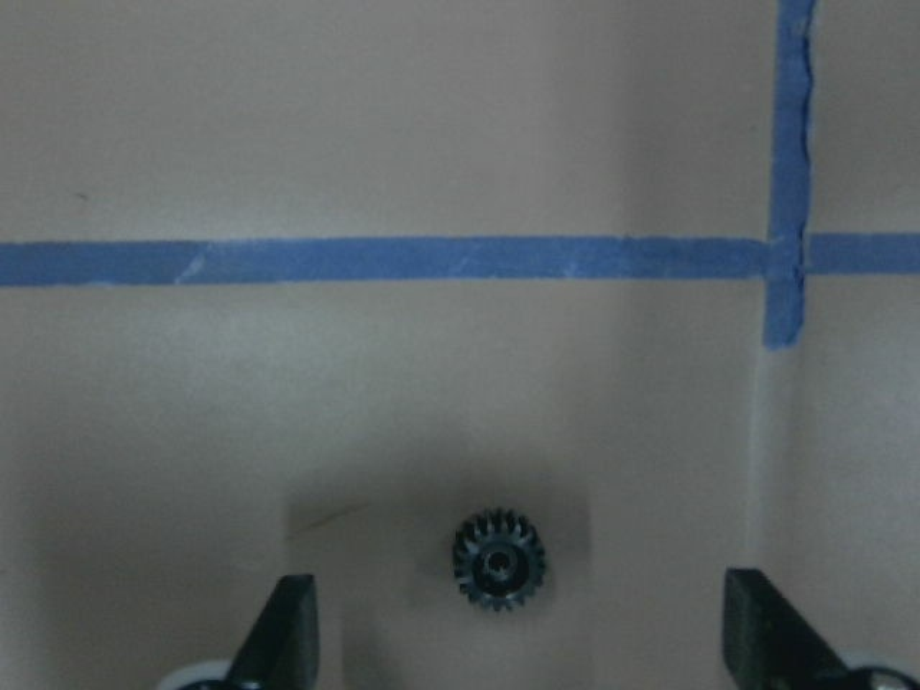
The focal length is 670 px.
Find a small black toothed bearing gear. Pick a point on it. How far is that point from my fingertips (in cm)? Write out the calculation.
Where the fingertips would meet: pixel (515, 586), depth ≈ 16.0 cm
Small black toothed bearing gear: pixel (499, 557), depth ≈ 16.1 cm
Ahead = object depth − fingertip depth = 16.1 − 16.0 = 0.1 cm
Right of the fingertips ≈ -0.4 cm
Down from the fingertips ≈ -0.7 cm
Straight-line distance = √(ahead² + right² + down²) = √(0.1² + (-0.4)² + (-0.7)²) = 0.8 cm
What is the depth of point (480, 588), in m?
0.159
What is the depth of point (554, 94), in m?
0.153
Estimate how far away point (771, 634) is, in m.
0.122
